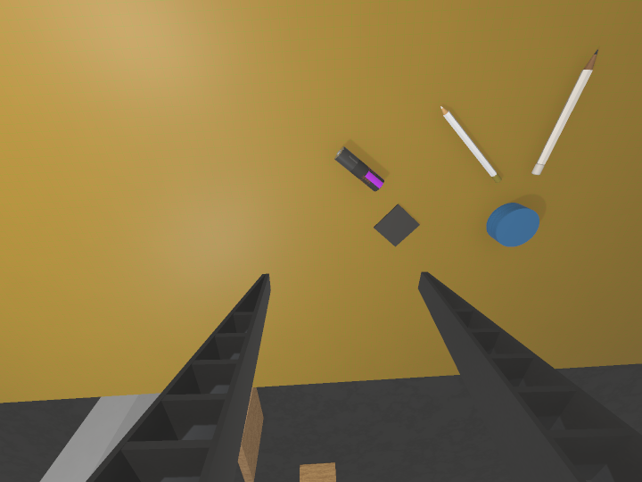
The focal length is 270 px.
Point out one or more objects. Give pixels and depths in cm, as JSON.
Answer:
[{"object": "cylinder", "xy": [513, 224], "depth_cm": 35.1}, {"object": "pencil", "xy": [471, 145], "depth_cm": 32.0}, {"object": "battery", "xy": [359, 169], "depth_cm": 31.7}, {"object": "tile", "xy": [396, 225], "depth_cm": 36.9}]

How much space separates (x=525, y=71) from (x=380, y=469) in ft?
9.149

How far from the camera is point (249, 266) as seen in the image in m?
0.393

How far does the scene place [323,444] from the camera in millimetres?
1982

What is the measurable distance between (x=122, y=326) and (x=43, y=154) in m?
0.268

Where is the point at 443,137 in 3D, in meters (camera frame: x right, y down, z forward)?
(0.147, -0.124, 0.322)

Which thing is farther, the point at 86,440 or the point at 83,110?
the point at 86,440

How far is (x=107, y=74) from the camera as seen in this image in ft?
0.927

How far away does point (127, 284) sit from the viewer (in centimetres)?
40.0

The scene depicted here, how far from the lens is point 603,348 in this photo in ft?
1.631

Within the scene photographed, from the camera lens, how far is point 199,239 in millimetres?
371

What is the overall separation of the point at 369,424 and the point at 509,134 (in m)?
2.117

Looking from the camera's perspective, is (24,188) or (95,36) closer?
(95,36)

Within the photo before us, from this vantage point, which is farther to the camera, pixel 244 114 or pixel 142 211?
pixel 142 211

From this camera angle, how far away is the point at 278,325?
446 millimetres

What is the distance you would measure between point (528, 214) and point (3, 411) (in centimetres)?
287.4

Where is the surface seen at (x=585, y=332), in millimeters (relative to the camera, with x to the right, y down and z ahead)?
(469, 162, 477)

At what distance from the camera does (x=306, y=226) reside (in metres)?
0.368
